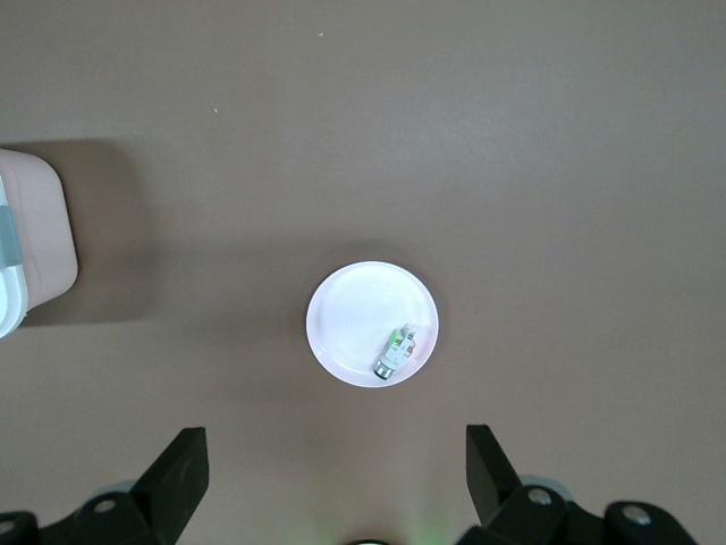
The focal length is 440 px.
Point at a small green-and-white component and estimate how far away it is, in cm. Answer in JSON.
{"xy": [396, 351], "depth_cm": 60.3}
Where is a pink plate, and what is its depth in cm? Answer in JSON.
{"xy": [353, 302], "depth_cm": 61.8}
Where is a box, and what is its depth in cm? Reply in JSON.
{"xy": [34, 239], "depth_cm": 52.2}
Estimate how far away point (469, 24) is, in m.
0.545
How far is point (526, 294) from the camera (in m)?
0.615
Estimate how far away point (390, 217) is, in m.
0.598
